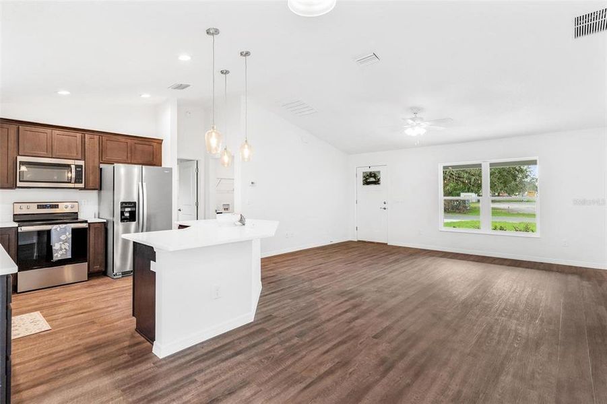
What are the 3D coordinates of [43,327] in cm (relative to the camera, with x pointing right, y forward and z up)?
(-257, 305, -124)

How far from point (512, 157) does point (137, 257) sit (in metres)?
7.02

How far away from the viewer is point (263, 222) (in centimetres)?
428

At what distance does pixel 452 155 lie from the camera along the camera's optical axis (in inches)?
283

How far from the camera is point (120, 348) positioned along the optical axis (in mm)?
2658

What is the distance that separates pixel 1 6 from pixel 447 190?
7698 mm

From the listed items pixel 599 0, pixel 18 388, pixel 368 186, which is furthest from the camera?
pixel 368 186

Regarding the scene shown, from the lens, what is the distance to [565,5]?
2785 mm

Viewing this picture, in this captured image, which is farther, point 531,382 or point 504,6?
point 504,6

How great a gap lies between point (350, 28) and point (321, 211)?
5058 mm

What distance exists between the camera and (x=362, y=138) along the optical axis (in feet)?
24.6

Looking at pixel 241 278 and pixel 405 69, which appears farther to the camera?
pixel 405 69

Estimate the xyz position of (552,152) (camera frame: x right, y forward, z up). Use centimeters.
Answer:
(483, 597, 96)

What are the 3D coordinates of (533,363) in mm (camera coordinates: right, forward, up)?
(1828, 2445, -1280)

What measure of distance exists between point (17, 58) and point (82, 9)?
135 centimetres

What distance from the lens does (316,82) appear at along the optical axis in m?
4.96

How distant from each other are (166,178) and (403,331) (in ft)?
14.7

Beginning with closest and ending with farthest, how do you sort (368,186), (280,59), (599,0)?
(599,0)
(280,59)
(368,186)

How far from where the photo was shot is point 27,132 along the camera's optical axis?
4375 millimetres

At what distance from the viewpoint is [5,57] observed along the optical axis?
322cm

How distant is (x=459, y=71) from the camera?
13.4 feet

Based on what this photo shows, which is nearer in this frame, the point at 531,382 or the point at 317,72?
the point at 531,382

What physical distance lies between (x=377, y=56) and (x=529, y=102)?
2.66 m
